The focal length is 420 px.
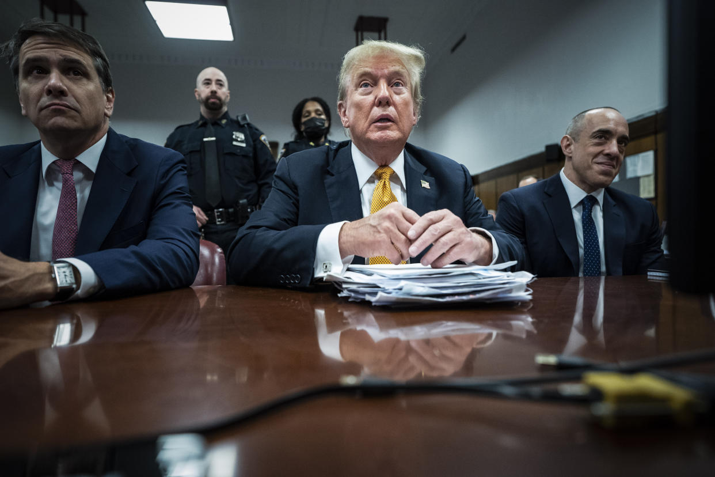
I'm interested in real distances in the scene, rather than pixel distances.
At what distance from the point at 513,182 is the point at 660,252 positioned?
3568 mm

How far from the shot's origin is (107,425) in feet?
0.88

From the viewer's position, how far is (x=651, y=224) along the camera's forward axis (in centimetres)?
197

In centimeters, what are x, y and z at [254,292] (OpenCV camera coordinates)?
(-23, 12, 96)

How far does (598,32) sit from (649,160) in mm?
1302

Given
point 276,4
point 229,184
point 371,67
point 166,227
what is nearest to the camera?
point 166,227

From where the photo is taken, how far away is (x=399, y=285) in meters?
0.70

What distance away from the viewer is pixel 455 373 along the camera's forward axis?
14.3 inches

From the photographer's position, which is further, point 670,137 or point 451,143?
point 451,143

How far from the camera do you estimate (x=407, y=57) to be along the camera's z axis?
4.97 feet

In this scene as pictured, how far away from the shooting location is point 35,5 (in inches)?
216

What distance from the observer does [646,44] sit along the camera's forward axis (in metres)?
3.33

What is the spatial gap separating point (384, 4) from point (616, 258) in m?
5.01

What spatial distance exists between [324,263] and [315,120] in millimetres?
2701

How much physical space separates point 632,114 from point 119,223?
3.89 meters

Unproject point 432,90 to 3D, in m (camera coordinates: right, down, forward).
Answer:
(1.48, -2.92, 8.34)

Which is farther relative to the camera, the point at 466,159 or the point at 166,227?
the point at 466,159

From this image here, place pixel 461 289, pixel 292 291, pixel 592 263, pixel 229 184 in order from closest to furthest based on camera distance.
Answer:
pixel 461 289
pixel 292 291
pixel 592 263
pixel 229 184

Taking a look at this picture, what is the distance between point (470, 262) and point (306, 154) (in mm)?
721

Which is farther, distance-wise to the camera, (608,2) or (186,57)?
(186,57)

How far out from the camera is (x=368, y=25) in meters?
6.23

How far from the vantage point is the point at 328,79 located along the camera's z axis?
7.95 m

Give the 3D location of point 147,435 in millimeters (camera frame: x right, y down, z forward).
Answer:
(-127, 118, 254)
